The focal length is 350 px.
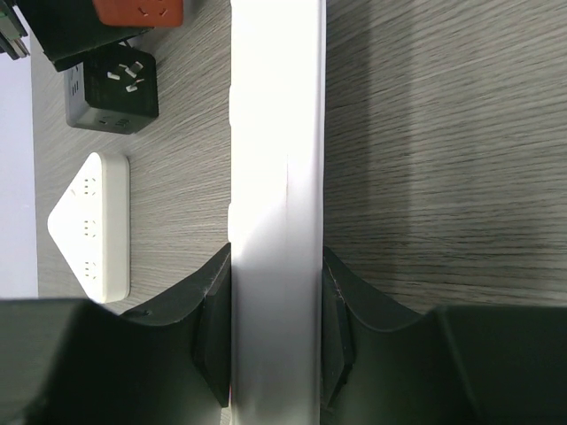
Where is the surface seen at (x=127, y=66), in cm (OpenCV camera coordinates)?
(-13.4, -12.4, 29.3)

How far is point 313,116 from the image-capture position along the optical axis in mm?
108

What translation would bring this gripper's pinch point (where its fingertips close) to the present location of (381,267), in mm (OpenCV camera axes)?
(46, 7, 6)

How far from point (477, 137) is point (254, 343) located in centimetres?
10.8

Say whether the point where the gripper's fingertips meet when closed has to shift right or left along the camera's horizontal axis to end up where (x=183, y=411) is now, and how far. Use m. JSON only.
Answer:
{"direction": "left", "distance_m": 0.019}

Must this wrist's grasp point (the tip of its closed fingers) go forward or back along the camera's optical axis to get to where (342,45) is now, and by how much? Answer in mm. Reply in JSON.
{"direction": "forward", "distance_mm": 19}

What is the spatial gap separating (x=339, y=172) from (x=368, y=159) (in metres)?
0.017

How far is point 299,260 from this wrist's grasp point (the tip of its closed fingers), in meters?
0.042

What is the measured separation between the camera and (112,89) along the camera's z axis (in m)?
0.287

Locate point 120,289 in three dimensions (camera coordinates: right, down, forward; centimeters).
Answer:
(-16.6, 7.9, 34.8)

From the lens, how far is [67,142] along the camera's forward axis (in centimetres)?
51.7

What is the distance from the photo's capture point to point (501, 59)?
0.398 feet

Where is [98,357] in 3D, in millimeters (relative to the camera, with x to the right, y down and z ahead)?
(-22, 18, 41)

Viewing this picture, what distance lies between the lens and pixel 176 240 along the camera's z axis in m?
0.286

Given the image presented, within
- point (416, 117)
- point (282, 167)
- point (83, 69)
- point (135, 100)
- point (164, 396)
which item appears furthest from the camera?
point (135, 100)

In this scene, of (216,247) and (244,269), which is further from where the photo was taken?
(216,247)

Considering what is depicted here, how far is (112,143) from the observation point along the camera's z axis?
38.5cm

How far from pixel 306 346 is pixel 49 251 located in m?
0.664

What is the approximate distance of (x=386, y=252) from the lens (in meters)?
0.154

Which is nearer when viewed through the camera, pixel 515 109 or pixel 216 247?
pixel 515 109

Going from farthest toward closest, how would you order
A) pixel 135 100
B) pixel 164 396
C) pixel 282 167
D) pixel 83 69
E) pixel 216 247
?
pixel 135 100, pixel 83 69, pixel 216 247, pixel 282 167, pixel 164 396

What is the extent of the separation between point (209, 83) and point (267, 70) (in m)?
0.159

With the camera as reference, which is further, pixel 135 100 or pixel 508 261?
pixel 135 100

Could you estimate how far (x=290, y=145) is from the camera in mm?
107

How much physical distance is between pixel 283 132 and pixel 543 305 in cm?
10.3

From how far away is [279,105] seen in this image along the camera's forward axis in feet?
0.350

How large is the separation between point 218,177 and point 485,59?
0.171 meters
